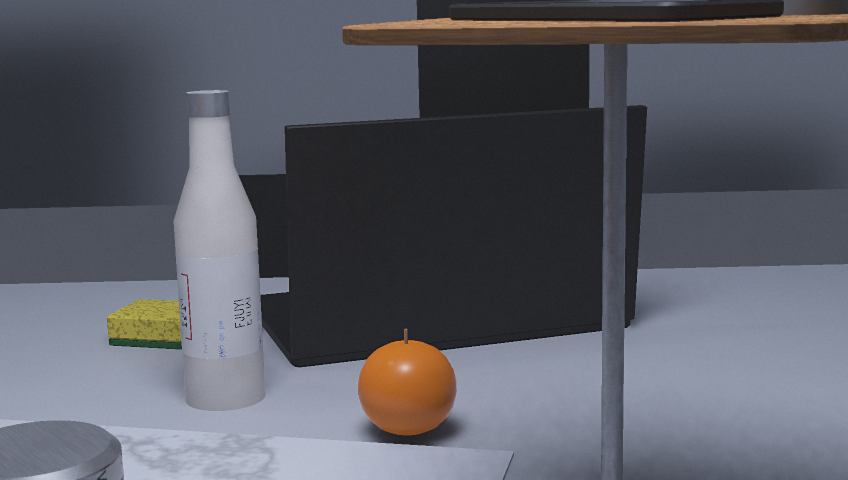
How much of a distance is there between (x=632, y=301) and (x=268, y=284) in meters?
0.403

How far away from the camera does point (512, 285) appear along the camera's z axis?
101.5 centimetres

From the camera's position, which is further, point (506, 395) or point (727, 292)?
point (727, 292)

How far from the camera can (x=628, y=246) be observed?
1.041 metres

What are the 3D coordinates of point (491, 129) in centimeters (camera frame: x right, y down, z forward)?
(5.5, -9.0, 96.9)

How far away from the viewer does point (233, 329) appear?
868mm

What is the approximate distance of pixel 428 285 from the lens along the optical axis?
0.990m

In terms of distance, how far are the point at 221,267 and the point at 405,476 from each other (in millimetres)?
216

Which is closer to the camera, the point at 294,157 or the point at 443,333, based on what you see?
the point at 294,157

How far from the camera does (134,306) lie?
1.073 metres

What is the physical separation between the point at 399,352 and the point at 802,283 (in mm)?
577

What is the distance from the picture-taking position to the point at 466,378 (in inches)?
36.92

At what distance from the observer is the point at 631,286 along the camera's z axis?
1.054 metres

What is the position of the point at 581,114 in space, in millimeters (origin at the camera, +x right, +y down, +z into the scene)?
(131, -104, 991)

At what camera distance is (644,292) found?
1190 mm

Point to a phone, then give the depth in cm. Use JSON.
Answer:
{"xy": [617, 10], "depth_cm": 50.3}

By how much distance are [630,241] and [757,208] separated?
4040 mm

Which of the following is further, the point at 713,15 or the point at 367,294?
the point at 367,294
